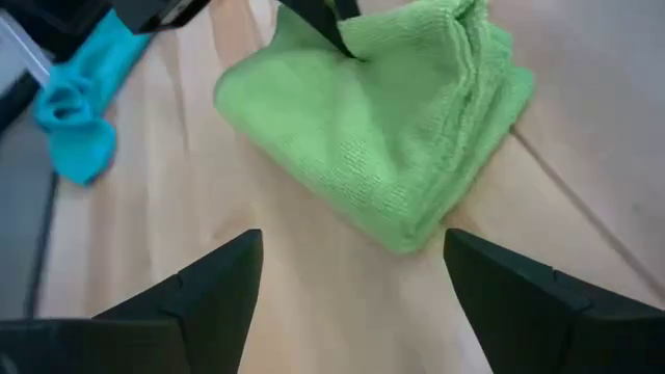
Query: how far apart the green towel at pixel (390, 147) and the teal towel at pixel (78, 104)
Answer in millimetres.
Result: It's about 360mm.
Query: how far apart point (160, 294) and point (239, 189)
Answer in millimetres.
Result: It's about 153mm.
Query: how far apart point (503, 72) and point (395, 235)
Answer in millimetres.
Result: It's about 84mm.
Query: how far apart point (433, 233) and point (555, 214)
Answer in millimetres.
Result: It's about 45mm.
Query: What's the depth of the teal towel at pixel (78, 104) in this frame (millimetres)?
Result: It's about 353mm away.
Query: Measured from the camera, is point (555, 214) farther than point (160, 294)?
Result: Yes
Query: How much distance separates the camera from the green towel at pixel (390, 147) (millimetres)?
Result: The green towel at pixel (390, 147) sits about 157mm away.
Query: point (503, 72) further from lens than point (239, 189)
Result: No
